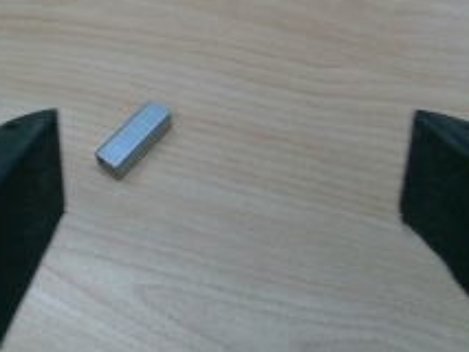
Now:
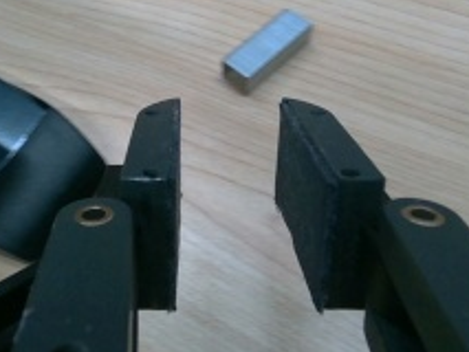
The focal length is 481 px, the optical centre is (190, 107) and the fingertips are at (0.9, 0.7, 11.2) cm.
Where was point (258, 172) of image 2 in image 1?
[129, 248]
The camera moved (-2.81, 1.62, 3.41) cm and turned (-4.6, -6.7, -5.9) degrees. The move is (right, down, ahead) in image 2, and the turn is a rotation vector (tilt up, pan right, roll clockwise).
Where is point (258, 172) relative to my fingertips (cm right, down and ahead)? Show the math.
Match in image 1: (129, 248)
Lens distortion: small
Without the rotation = (129, 248) rotated by (4.6, 6.7, 5.9) degrees = (174, 202)
Disparity in x = 174 - 258 = -84 px
Pixels from centre = 174 - 190 = -16 px
Depth = (focal length * move right - pixels from centre * move ahead) / disparity = (481 * (-2.81) - (-16) * 3.41) / (-84) = (-1351.61 - (-54.56)) / (-84) = -1297.05 / (-84) = 15.4 cm
Right of the camera = (x - centre x) * depth / focal length = (258 - 190) * 15.4 / 481 = 2.2 cm
Down from the camera = (y - centre y) * depth / focal length = (172 - 107) * 15.4 / 481 = 2.1 cm
From the fingertips = (right, down, depth) - fingertips = (2.2, 2.1, 15.4) - (0.9, 0.7, 11.2) = (1.3, 1.4, 4.2) cm
If I closed now, would that point be between the fingertips? no
